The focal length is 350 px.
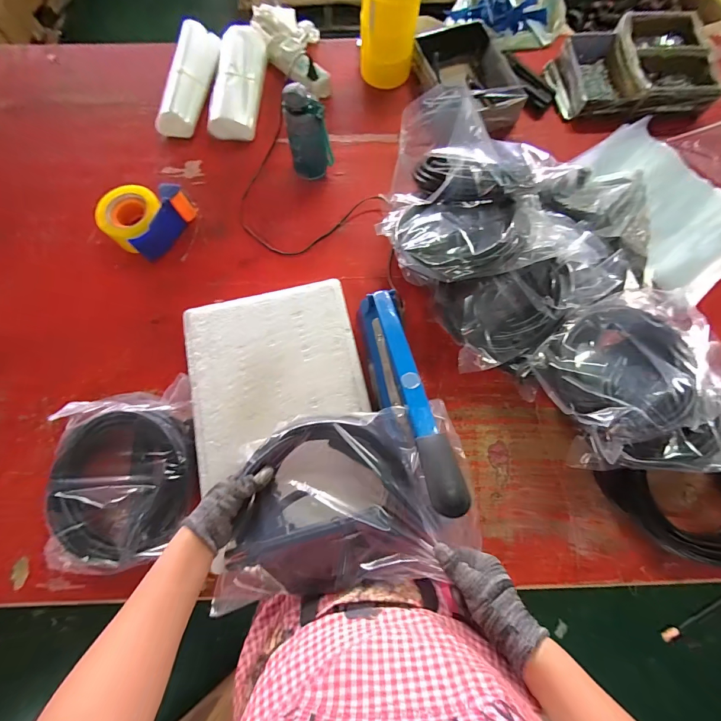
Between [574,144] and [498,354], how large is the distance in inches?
21.99

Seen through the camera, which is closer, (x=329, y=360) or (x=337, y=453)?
(x=337, y=453)

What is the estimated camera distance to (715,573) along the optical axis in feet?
1.675

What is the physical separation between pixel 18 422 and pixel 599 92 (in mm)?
1335

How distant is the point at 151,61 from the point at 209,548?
1.057 metres

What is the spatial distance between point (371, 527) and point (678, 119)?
1073 millimetres

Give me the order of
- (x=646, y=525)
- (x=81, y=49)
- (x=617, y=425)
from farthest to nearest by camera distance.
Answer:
(x=81, y=49) > (x=646, y=525) > (x=617, y=425)

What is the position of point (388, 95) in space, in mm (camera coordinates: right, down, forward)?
(64, -618, 810)

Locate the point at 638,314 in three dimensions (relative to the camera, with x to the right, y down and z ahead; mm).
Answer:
(450, -75, 563)

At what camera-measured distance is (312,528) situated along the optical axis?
1.471ft

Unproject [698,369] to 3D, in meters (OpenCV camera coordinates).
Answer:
(0.524, 0.014, 0.538)

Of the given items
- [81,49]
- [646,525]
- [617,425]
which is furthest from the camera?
[81,49]

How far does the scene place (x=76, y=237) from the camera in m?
0.667

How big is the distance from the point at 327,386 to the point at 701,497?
63.4 cm

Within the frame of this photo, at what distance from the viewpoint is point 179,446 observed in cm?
54.8

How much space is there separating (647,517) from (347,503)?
1.681 feet

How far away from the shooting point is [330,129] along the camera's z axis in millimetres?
821

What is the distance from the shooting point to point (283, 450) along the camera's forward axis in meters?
0.477

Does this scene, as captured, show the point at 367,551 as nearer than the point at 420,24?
Yes

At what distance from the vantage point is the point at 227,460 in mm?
541

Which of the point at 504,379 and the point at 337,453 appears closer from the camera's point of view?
the point at 337,453

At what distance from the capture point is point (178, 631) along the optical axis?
353mm

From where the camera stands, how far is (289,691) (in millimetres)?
319
